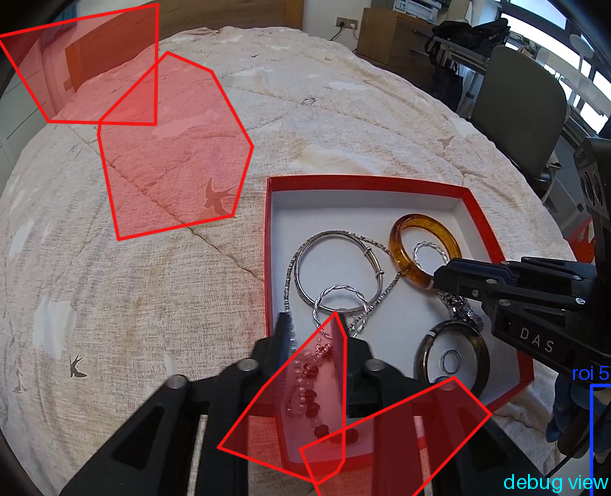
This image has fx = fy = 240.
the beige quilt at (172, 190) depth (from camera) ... 21 centimeters
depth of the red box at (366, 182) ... 19 centimeters
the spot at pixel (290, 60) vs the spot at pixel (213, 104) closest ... the spot at pixel (213, 104)
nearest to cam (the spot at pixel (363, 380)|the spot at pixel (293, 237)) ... the spot at pixel (363, 380)
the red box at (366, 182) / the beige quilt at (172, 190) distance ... 19 centimeters
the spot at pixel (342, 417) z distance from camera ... 13 centimeters
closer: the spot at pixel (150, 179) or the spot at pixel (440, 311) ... the spot at pixel (440, 311)
